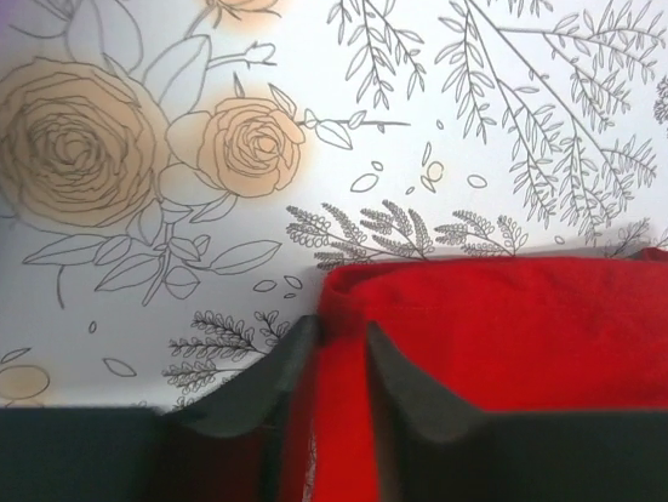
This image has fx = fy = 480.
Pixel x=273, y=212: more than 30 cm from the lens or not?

Nope

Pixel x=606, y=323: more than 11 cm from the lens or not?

Yep

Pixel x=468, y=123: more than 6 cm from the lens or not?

Yep

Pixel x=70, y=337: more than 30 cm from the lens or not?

Nope

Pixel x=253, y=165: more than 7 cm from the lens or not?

Yep

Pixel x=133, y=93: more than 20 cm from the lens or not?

Nope

